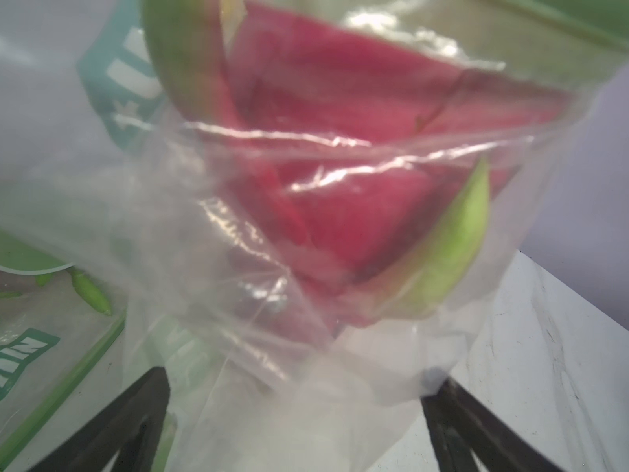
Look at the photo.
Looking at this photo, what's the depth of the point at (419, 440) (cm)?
approximately 28.0 cm
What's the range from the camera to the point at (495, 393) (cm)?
approximately 34.3 cm
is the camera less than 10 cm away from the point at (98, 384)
no
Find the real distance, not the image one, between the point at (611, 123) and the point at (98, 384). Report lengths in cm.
approximately 82.4 cm
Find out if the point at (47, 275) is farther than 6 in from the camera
yes
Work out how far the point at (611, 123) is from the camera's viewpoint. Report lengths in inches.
approximately 19.4 in
